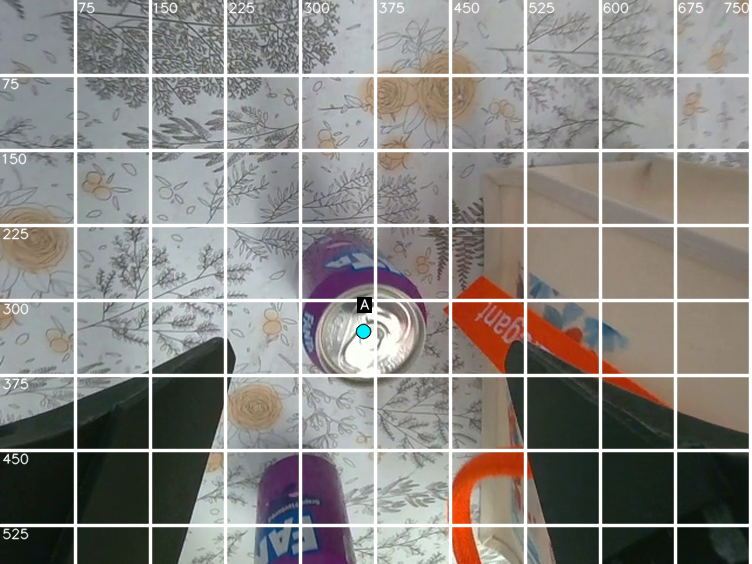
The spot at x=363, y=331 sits 7 centimeters from the gripper's fingertips.
